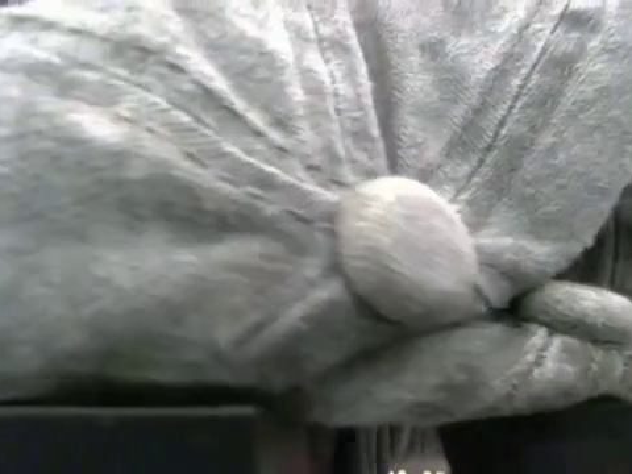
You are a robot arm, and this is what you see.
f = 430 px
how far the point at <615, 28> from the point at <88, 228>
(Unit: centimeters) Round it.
8 cm
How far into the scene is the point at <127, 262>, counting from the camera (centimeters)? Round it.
6 cm
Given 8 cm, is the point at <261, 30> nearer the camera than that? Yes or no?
Yes
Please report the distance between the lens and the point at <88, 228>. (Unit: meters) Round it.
0.06 m
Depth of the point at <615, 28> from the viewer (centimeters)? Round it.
6 cm
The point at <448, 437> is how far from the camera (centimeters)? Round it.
8 cm
